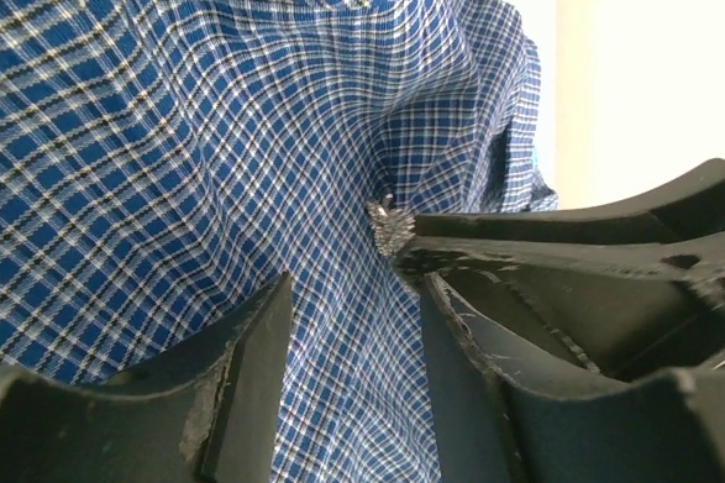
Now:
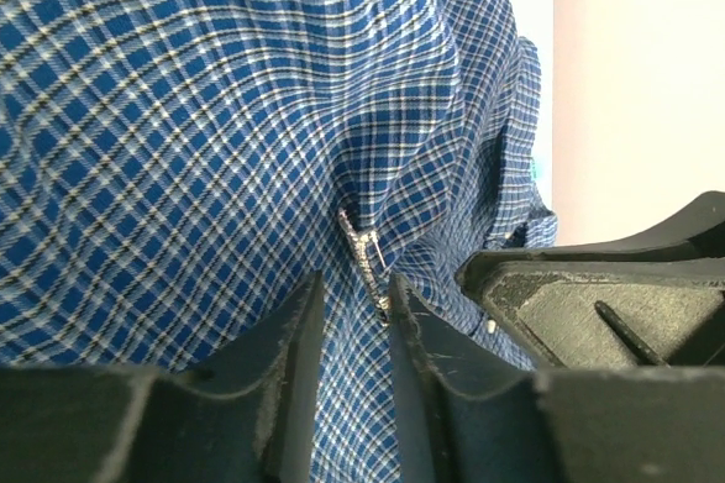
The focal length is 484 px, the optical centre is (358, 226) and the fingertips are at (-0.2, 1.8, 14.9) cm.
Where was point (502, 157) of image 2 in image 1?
[507, 150]
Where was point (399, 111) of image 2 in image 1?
[433, 119]
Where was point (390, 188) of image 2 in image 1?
[420, 180]
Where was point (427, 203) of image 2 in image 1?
[445, 193]
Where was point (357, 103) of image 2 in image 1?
[399, 110]
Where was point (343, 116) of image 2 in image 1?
[387, 121]
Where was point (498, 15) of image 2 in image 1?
[508, 28]
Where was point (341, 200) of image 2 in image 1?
[381, 190]
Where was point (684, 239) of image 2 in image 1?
[646, 209]
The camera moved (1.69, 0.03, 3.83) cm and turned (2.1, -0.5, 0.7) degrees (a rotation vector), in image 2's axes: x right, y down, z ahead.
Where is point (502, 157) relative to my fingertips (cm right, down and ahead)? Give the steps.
Match in image 1: (507, 150)
Lens distortion: small
Corrected for the turn = (507, 150) rotated by (-2.1, 0.5, -0.7) degrees = (510, 166)
Disparity in y = 166 - 157 = 9 px, too small to triangulate
Depth by eye: about 27.0 cm
Right of the camera = (x - centre x) * depth / focal length = (502 - 358) * 27.0 / 484 = 8.0 cm
Down from the camera = (y - centre y) * depth / focal length = (157 - 226) * 27.0 / 484 = -3.8 cm
Offset = (right, down, depth) - fingertips = (8.0, -3.8, 27.0) - (-0.2, 1.8, 14.9) = (8.2, -5.6, 12.1) cm
Between the fingers? no
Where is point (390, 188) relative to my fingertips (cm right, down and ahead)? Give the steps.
Match in image 1: (420, 180)
Lens distortion: small
Corrected for the turn = (420, 180) rotated by (-2.1, 0.5, -0.7) degrees = (424, 197)
Disparity in x = 424 - 390 = 34 px
Pixels from centre = 424 - 358 = 66 px
Depth = (focal length * move right - pixels from centre * move ahead) / disparity = (484 * 1.69 - 66 * 3.83) / 34 = (817.96 - 252.78) / 34 = 565.18 / 34 = 16.6 cm
Right of the camera = (x - centre x) * depth / focal length = (390 - 358) * 16.6 / 484 = 1.1 cm
Down from the camera = (y - centre y) * depth / focal length = (188 - 226) * 16.6 / 484 = -1.3 cm
Offset = (right, down, depth) - fingertips = (1.1, -1.3, 16.6) - (-0.2, 1.8, 14.9) = (1.3, -3.1, 1.7) cm
Between the fingers? no
